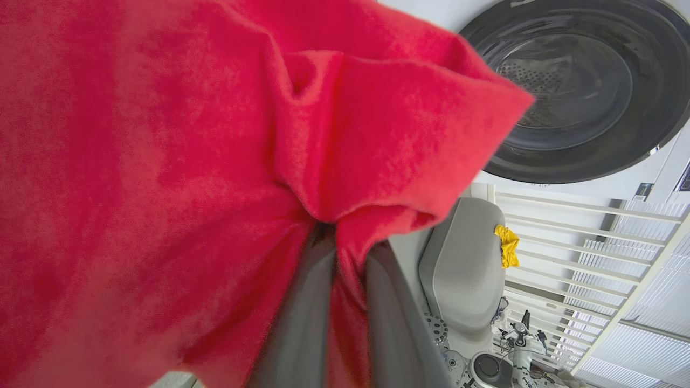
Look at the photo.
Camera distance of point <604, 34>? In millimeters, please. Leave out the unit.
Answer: 423
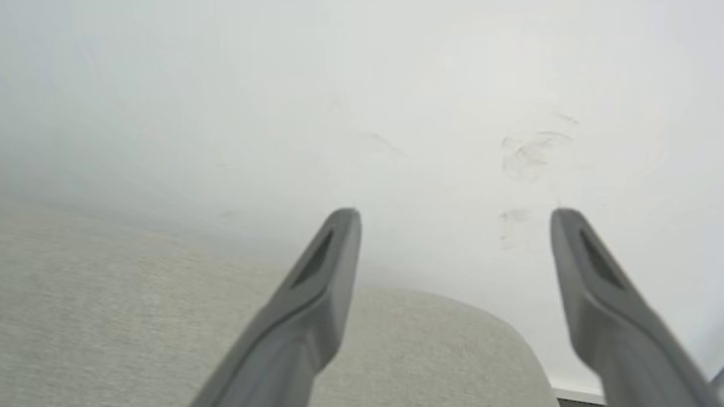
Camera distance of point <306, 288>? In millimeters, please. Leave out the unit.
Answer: 87
